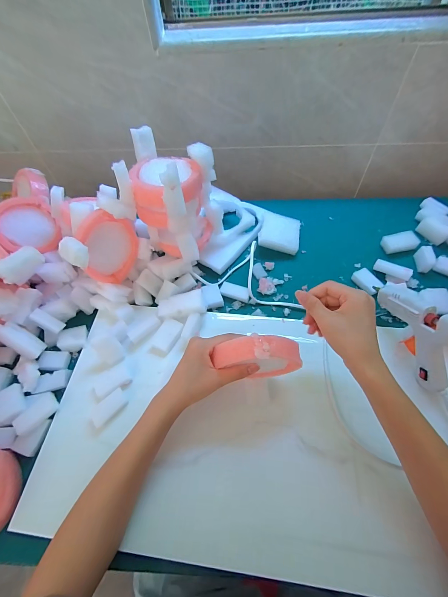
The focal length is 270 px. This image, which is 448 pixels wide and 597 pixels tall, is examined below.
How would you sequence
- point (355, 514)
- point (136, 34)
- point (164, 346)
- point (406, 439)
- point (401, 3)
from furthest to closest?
point (401, 3) → point (136, 34) → point (164, 346) → point (355, 514) → point (406, 439)

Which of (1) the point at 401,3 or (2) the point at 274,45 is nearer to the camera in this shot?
(2) the point at 274,45

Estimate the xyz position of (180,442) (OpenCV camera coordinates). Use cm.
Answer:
(-5.3, 17.5, 33.3)

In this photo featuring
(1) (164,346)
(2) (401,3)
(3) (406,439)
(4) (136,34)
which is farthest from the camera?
(2) (401,3)

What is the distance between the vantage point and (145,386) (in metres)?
0.384

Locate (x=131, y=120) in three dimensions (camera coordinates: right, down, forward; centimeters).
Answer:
(-19.5, -37.8, 57.7)

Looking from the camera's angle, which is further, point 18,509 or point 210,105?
point 210,105

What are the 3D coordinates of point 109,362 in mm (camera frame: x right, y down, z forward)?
(-168, 94, 399)

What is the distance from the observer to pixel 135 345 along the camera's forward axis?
0.410 m

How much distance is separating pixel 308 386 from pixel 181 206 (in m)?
0.291

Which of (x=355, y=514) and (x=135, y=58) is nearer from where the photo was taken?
(x=355, y=514)

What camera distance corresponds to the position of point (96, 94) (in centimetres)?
54.1

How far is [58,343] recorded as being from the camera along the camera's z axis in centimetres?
41.2

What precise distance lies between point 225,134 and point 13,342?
0.566m

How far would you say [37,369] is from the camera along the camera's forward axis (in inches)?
15.43

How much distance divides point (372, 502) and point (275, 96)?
67.3 centimetres

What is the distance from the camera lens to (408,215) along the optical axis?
1.773ft

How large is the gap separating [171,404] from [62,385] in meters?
0.197

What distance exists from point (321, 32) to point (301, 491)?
700 mm

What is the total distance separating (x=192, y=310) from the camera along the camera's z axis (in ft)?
1.357

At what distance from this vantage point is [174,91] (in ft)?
1.751

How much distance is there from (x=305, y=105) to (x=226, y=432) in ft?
2.027

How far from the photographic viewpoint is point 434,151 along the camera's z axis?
61.1 centimetres
